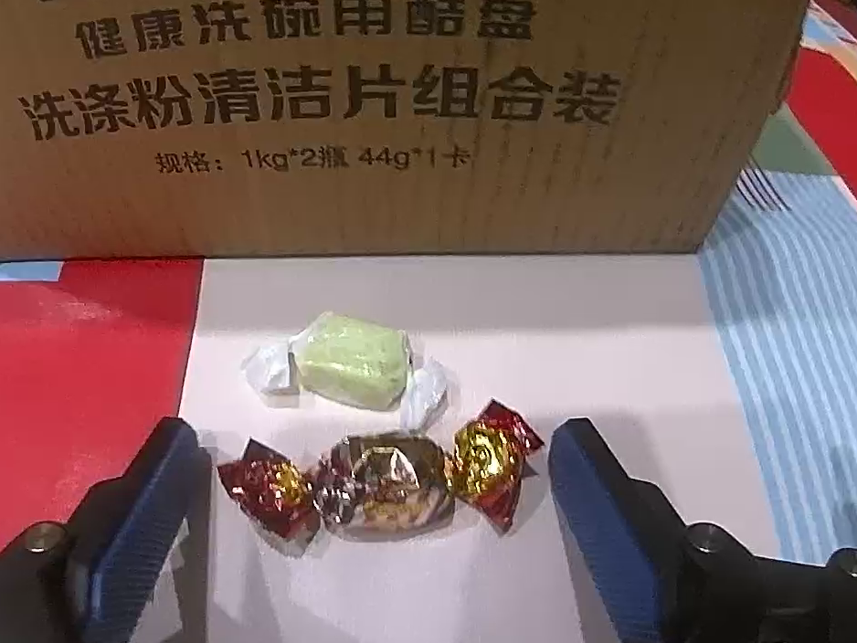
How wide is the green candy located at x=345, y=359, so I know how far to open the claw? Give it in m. I'd put it at 0.019 metres.
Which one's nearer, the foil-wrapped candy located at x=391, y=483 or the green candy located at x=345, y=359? Closer: the foil-wrapped candy
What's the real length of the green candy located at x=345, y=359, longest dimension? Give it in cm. Probably 2.7 centimetres.
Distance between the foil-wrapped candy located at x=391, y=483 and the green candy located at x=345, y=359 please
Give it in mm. I get 34 millimetres.
